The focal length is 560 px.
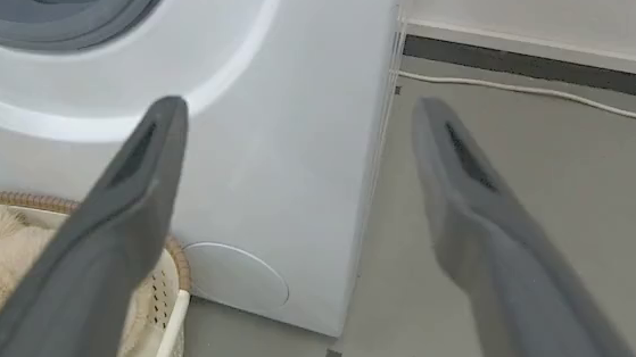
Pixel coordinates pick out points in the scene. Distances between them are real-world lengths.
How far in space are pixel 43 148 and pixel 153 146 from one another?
45.0 cm

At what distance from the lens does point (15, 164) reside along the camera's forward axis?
52.0 centimetres

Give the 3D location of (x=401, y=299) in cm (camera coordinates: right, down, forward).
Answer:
(9.2, 13.4, 67.0)

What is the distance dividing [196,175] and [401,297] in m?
0.319

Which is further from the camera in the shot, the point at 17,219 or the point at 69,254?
the point at 17,219

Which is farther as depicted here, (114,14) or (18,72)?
(18,72)

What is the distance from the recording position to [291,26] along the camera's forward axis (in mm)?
326

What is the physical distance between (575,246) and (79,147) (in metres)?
0.591

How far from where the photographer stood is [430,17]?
89.6cm

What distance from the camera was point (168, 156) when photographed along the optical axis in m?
0.095

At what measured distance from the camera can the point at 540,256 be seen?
0.262ft

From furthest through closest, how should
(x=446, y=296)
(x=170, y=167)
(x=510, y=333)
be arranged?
(x=446, y=296) > (x=170, y=167) > (x=510, y=333)

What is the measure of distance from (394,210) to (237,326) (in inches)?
9.95

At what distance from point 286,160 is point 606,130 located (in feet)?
2.116

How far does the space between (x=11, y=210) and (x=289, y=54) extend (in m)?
0.358

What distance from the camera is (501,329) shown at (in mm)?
77

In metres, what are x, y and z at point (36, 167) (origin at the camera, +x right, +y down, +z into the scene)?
(-0.265, -0.009, 0.512)

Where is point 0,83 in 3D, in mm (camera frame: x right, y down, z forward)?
(-280, -82, 466)

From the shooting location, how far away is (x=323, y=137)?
38.8 centimetres

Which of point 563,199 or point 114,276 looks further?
point 563,199

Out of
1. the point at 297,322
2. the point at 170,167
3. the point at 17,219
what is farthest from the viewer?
the point at 297,322

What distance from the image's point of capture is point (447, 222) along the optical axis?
0.299ft

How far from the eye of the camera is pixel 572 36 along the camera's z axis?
0.860 metres
